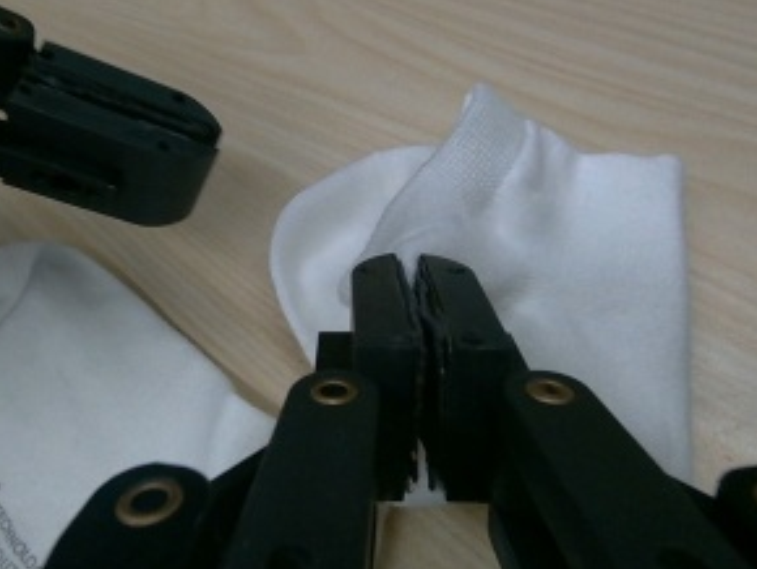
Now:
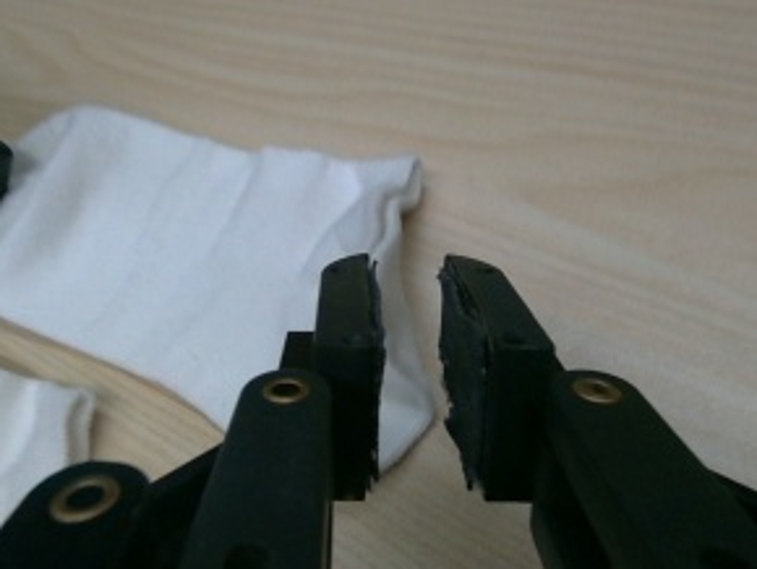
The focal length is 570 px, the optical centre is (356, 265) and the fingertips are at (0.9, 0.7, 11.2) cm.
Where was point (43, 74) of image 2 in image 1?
[276, 38]
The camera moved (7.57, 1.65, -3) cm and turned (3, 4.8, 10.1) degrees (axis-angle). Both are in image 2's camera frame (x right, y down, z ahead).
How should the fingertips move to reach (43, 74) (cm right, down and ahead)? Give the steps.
Match in image 1: (276, 38)
Lens distortion: small
Corrected for the turn = (276, 38) rotated by (-3, -4.8, -10.1) degrees = (193, 90)
Disparity in x = 193 - 43 = 150 px
Pixels from centre = 193 - 356 = -163 px
Depth = (focal length × move right - pixels from centre × move ahead) / disparity = (570 × 7.57 - (-163) × (-3)) / 150 = (4314.9 - 489) / 150 = 3825.9 / 150 = 25.5 cm
Right of the camera ≈ -14.2 cm
Down from the camera ≈ -8.7 cm
Offset = (right, down, depth) - fingertips = (-14.2, -8.7, 25.5) - (0.9, 0.7, 11.2) = (-15.1, -9.4, 14.3) cm
Is that point where the fingertips would close? no
